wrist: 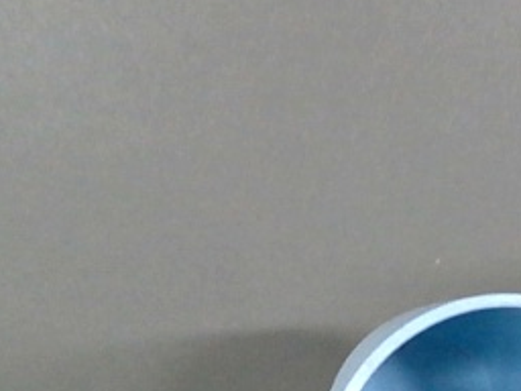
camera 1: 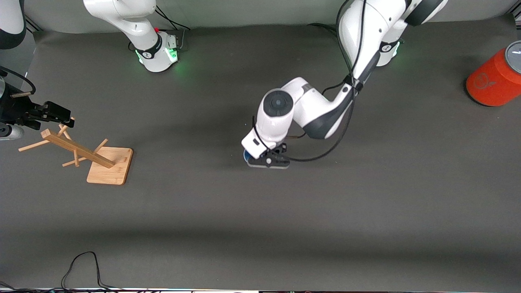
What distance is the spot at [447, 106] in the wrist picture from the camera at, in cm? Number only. 29.3
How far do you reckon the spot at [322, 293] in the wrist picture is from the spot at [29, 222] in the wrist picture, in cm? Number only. 11.1
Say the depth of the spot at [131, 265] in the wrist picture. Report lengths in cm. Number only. 30.4
